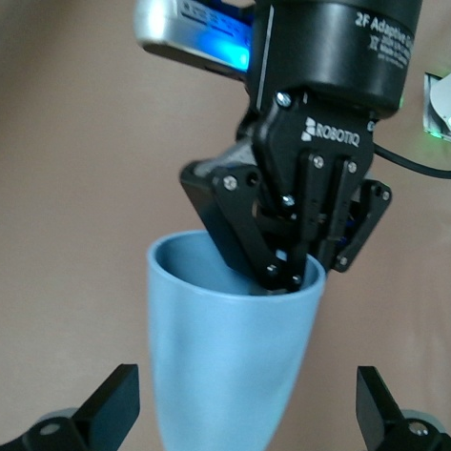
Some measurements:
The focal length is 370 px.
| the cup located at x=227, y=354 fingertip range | 18mm |
